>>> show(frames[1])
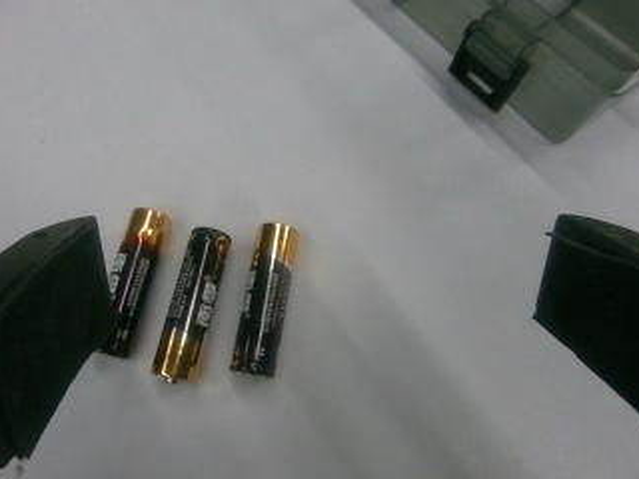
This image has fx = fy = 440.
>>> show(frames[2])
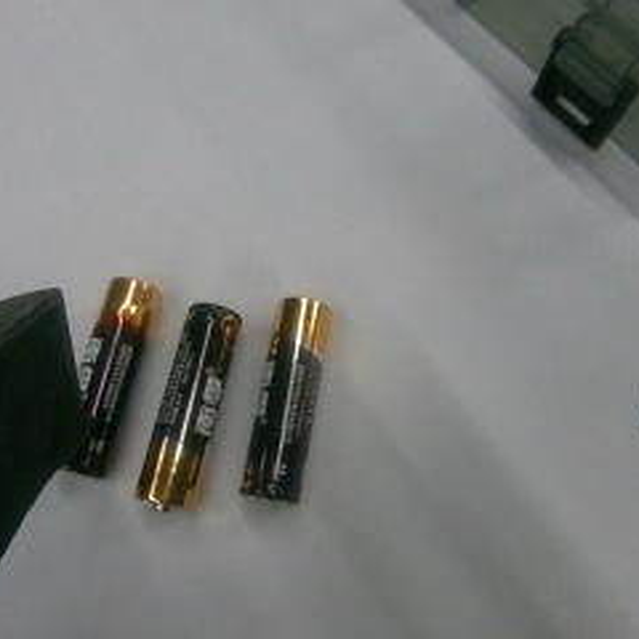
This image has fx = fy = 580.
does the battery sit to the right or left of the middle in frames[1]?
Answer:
left
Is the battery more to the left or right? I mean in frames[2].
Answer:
left
